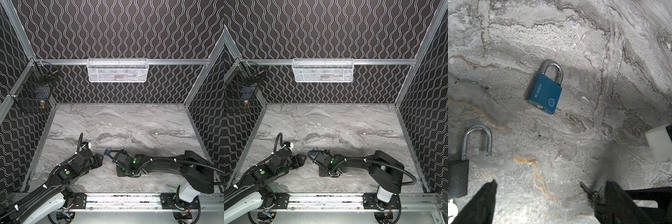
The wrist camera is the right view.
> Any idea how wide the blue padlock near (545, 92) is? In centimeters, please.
3.4 centimeters
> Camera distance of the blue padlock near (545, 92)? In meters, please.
0.201 meters
